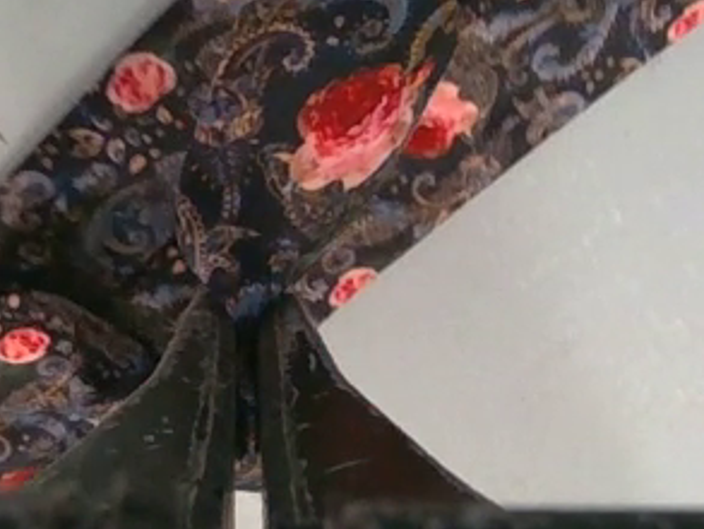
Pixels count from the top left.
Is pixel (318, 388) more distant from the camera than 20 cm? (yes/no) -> No
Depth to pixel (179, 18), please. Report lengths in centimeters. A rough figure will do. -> Roughly 18 cm
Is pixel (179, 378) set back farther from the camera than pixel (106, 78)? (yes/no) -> No
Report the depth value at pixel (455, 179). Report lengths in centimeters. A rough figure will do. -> Roughly 21 cm
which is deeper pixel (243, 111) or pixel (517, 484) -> Pixel (517, 484)
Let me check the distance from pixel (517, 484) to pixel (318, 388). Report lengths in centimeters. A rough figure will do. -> Roughly 18 cm
